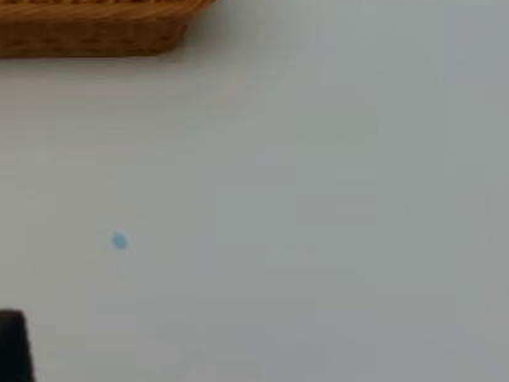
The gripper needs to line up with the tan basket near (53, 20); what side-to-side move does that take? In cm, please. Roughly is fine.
Left 16 cm.
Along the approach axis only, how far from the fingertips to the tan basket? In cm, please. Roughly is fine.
38 cm.
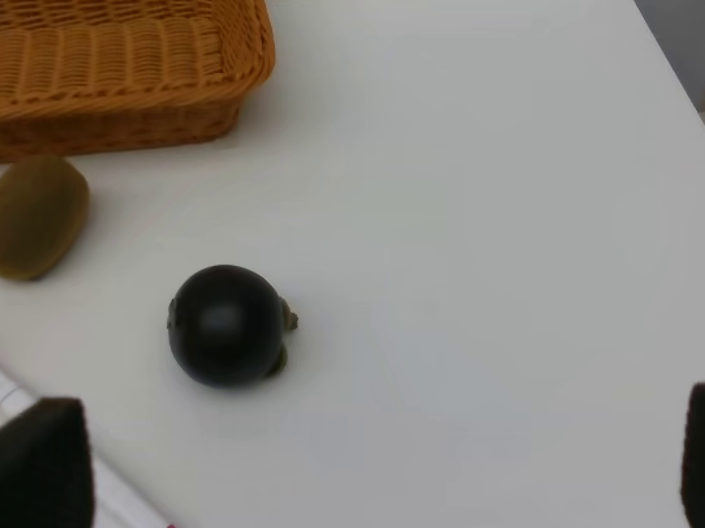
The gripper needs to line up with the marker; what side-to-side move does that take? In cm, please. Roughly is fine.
Left 19 cm.
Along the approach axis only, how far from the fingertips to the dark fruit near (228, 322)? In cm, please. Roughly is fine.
24 cm.
